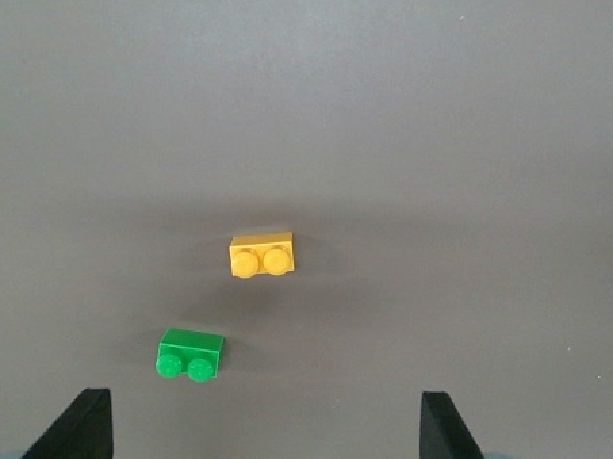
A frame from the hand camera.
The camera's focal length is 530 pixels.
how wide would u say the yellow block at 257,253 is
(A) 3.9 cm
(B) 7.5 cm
A
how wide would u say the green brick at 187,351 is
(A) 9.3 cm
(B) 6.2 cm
B
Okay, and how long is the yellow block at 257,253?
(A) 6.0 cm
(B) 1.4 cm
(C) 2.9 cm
A
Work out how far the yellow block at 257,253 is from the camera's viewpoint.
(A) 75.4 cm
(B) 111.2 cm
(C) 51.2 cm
C
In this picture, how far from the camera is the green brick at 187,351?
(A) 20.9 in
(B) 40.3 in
A
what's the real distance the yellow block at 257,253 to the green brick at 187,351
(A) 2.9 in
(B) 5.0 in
B
